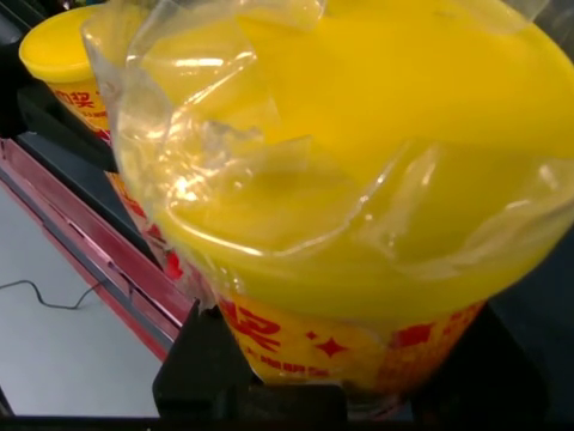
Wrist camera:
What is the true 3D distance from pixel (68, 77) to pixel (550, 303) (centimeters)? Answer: 33.5 cm or so.
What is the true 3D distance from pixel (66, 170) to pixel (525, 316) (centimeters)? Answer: 47.3 cm or so.
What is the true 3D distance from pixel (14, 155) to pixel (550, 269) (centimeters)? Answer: 60.8 cm or so.
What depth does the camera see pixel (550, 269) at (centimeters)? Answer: It's roughly 30.8 cm from the lens.
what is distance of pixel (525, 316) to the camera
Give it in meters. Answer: Depth: 0.286 m.
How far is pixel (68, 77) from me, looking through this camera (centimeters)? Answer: Looks like 16.2 cm.
